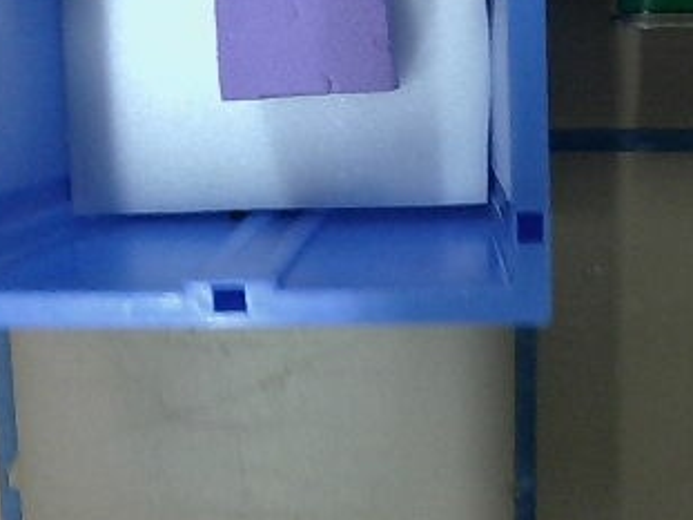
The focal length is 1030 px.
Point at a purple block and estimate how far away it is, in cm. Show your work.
Pixel: (304, 1)
Edge pixels: (216, 16), (385, 3)
Apparent size = √((385 − 216)² + (16 − 3)²) = 169 px
Physical size ≈ 6.2 cm
Distance = focal length × physical size / apparent size = 1030 × 6.2 / 169 = 37.8 cm
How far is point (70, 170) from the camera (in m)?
0.418
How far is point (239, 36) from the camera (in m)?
0.379
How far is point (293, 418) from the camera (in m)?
0.480
